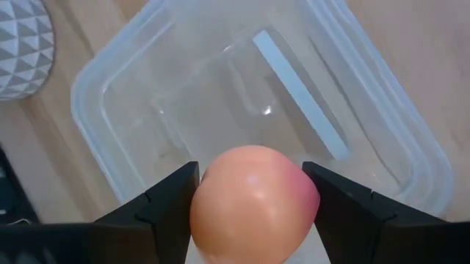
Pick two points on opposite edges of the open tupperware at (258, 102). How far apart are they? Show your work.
Actual size ≈ 30.6 cm
Edge pixels: (71, 95), (416, 109)
Apparent size = √((416 − 71)² + (109 − 95)²) = 345 px
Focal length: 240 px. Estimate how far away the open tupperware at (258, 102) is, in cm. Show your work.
Distance from the camera = focal length × actual size / apparent size = 240 × 30.6 / 345 = 21.3 cm
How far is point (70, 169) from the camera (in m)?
0.26
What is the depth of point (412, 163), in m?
0.16
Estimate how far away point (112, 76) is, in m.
0.23
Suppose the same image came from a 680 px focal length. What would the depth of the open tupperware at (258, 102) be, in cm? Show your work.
Distance from the camera = focal length × actual size / apparent size = 680 × 30.6 / 345 = 60.3 cm
